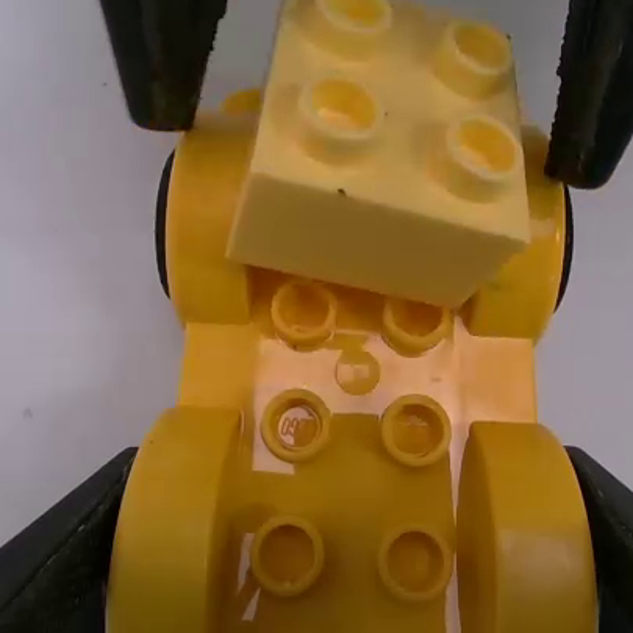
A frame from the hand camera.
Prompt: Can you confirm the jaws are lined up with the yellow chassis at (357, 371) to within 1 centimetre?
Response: no

